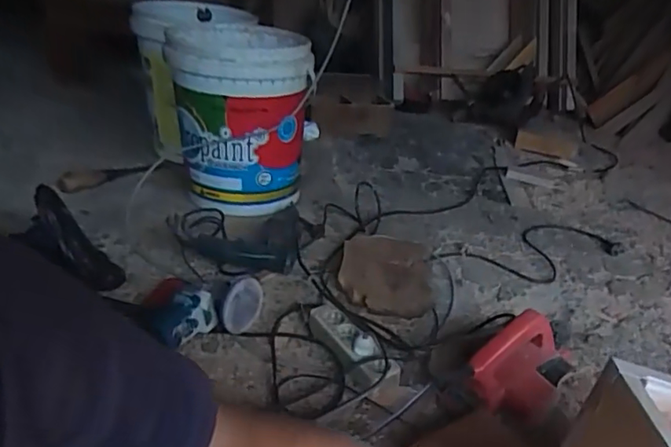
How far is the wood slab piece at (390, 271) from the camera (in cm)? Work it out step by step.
Opposite edges: (337, 276), (430, 276)
Actual size ≈ 19.2 cm
Size in the image = 430 − 337 = 93 px
Focal length ≈ 540 px
Depth = focal length × actual size / size in the image = 540 × 19.2 / 93 = 111.5 cm
